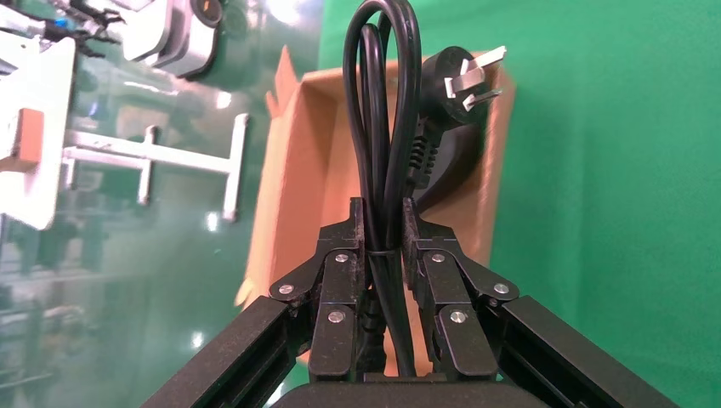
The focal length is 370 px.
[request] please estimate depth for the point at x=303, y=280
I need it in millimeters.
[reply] 114 millimeters.
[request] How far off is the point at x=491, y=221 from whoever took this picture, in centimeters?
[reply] 26.7 centimeters.
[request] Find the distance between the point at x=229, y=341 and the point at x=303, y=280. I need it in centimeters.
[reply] 3.0 centimeters.
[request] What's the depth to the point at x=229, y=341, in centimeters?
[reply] 9.0 centimeters.
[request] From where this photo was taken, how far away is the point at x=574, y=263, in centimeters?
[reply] 24.2 centimeters.
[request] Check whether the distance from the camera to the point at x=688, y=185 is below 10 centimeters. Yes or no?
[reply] No.
